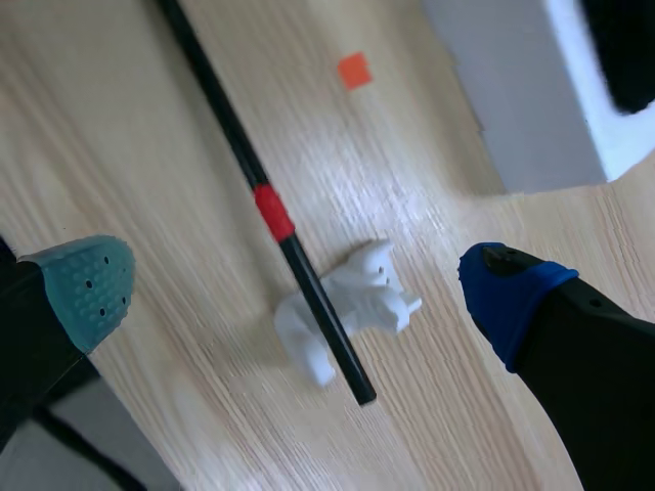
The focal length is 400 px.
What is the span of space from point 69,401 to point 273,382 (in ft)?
0.342

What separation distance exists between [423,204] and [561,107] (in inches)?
3.83

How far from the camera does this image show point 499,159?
0.938 ft

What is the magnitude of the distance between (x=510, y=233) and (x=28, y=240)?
0.984 ft

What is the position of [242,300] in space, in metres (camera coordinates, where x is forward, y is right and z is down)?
(0.229, -0.052, 0.032)

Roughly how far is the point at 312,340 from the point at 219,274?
2.54 inches

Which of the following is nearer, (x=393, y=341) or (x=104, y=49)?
(x=104, y=49)

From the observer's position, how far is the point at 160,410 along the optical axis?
214 millimetres

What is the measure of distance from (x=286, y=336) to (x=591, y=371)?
0.166 m

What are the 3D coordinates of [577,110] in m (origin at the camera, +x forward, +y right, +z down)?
(0.220, 0.136, -0.074)

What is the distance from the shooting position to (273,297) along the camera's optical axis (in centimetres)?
23.6

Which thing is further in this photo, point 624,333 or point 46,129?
point 46,129

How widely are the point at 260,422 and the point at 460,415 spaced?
0.482 ft

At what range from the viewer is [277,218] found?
20.6 centimetres

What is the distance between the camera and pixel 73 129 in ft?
0.642

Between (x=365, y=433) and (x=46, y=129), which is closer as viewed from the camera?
(x=46, y=129)

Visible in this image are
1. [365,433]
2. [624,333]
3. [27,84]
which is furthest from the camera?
[365,433]

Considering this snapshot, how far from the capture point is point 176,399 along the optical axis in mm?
217

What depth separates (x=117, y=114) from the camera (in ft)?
0.664

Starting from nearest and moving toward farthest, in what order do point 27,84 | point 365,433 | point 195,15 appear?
point 27,84 < point 195,15 < point 365,433

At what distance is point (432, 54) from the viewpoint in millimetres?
269

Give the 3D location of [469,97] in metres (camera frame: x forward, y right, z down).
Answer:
(0.281, 0.096, -0.103)

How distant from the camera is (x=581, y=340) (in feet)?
0.234
